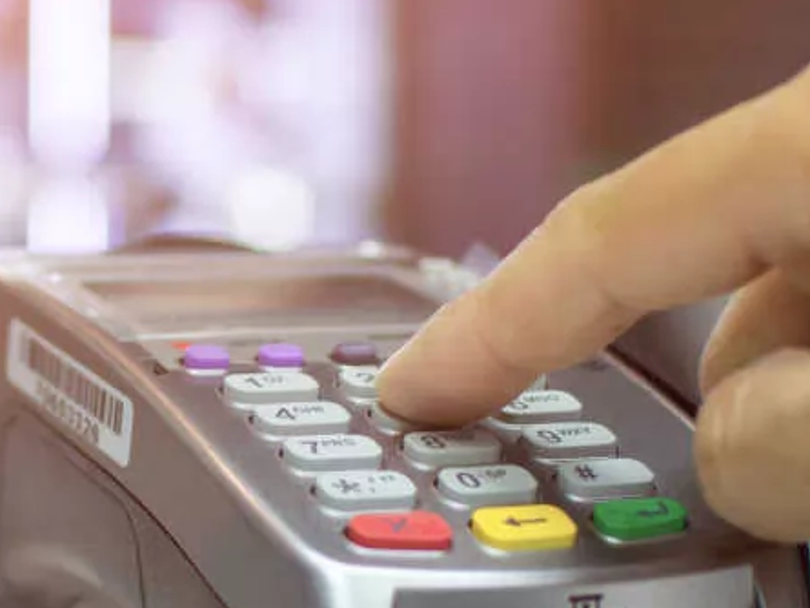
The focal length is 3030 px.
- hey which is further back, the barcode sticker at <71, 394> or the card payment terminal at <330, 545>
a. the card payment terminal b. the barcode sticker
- b
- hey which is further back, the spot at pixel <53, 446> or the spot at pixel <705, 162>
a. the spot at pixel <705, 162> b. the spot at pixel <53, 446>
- b
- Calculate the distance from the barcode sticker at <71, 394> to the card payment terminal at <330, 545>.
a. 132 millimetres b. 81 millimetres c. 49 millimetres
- b
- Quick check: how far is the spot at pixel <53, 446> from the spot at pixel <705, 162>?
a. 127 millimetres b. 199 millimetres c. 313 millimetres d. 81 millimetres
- a
